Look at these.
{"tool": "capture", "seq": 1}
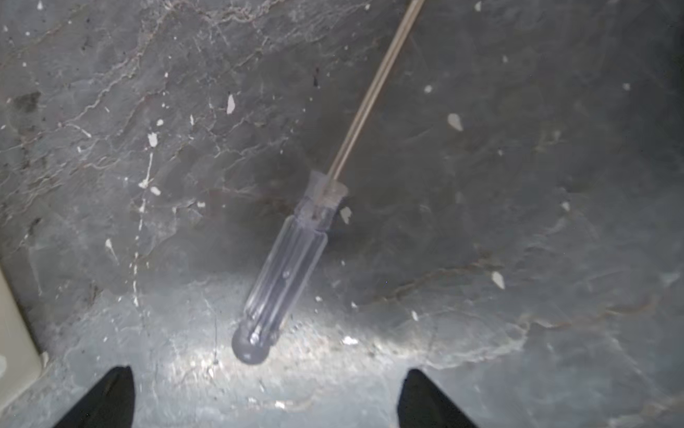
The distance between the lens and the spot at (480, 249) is 14.5 centimeters.
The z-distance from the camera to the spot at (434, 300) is 14.8 centimeters.
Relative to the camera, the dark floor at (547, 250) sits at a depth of 14.5 centimeters.
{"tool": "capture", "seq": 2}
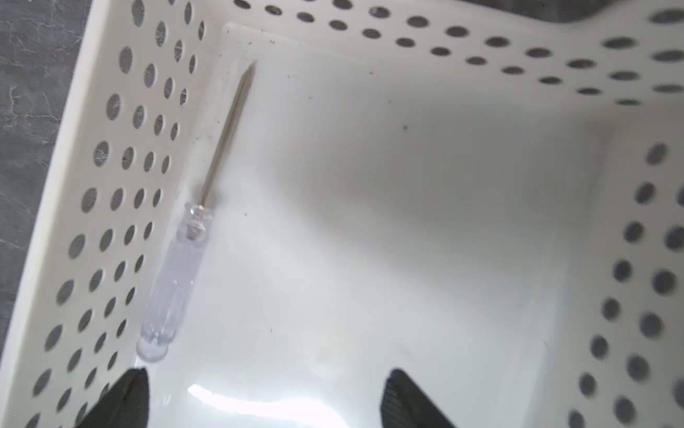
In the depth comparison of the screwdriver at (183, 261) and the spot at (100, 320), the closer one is the spot at (100, 320).
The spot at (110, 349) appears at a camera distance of 14.5 centimeters.
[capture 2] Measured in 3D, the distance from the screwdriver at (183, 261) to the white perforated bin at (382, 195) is 10.4 centimeters.
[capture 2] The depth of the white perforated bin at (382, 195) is 17.4 centimeters.
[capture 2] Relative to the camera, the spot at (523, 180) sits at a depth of 17.7 centimeters.
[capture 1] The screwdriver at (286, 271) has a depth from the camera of 14.5 centimeters.
